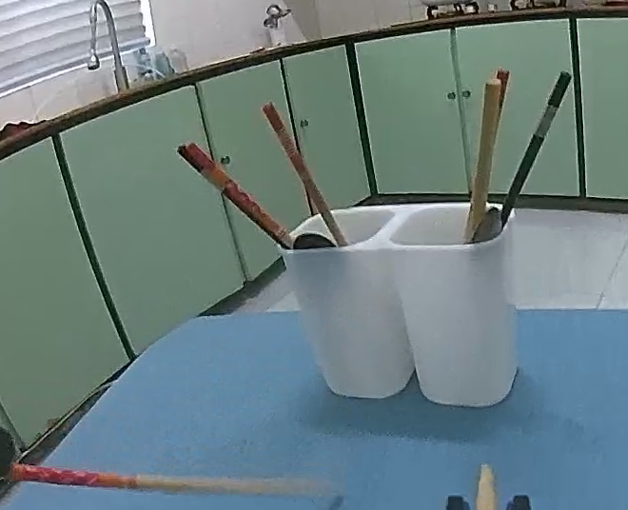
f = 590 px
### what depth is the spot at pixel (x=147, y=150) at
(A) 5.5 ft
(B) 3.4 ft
(A)

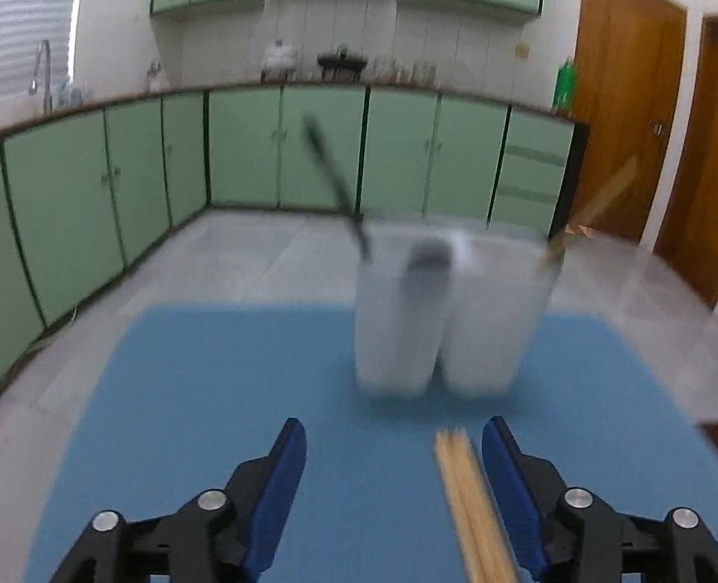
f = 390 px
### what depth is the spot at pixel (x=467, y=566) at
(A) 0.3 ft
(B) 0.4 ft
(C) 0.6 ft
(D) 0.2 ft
(C)

